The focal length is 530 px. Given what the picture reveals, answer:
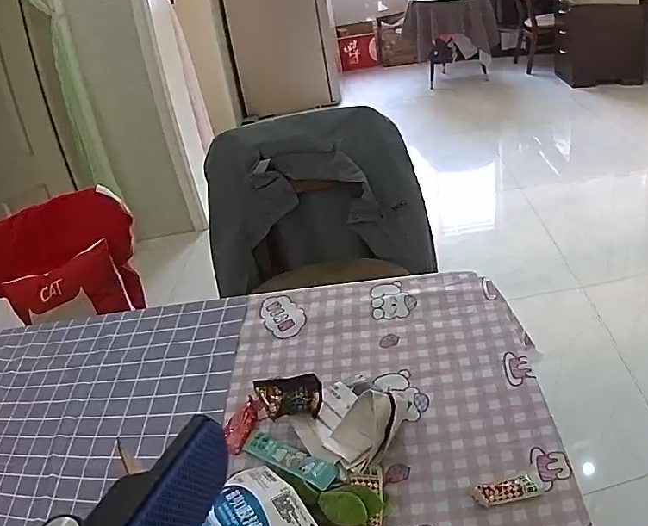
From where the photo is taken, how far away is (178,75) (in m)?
2.362

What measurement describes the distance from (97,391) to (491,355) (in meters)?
0.543

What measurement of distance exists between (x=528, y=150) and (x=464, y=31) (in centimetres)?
136.8

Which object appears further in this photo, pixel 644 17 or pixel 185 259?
pixel 644 17

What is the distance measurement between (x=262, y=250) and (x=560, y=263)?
43.99 inches

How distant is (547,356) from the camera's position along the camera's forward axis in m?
1.478

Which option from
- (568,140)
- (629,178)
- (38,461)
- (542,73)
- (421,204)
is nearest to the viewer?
(38,461)

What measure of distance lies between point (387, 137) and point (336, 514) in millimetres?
928

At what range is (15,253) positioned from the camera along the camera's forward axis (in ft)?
3.808

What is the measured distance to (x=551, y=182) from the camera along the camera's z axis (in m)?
2.339

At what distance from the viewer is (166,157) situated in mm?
2380

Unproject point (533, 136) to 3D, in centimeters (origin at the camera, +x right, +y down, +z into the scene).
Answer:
(116.9, -73.1, 279.3)

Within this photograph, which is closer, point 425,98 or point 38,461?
point 38,461

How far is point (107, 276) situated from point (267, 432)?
720 mm

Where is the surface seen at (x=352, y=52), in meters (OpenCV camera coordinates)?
(0.196, -1.839, 4.426)

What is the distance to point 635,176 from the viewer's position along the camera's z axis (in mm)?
2244

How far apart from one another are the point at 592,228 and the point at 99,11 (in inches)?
90.85

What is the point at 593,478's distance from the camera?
3.638ft

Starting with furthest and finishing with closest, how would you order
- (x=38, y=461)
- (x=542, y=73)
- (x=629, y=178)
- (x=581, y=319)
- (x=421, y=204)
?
(x=542, y=73) → (x=629, y=178) → (x=581, y=319) → (x=421, y=204) → (x=38, y=461)

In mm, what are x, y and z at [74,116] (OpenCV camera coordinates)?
(-1149, -638, 2146)

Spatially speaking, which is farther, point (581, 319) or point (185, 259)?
point (185, 259)

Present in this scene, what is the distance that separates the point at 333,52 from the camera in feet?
12.119

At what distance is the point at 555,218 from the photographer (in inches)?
82.18
